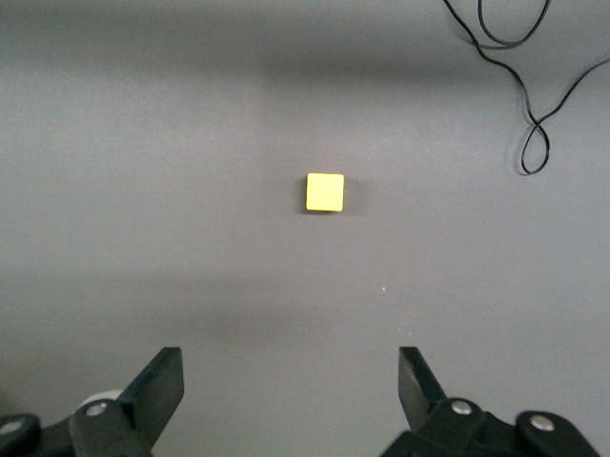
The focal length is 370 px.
How wide is the small bright yellow cube at pixel [325, 186], so I know how far to open the claw?
a: 8.3 cm
b: 4.9 cm
Answer:
b: 4.9 cm
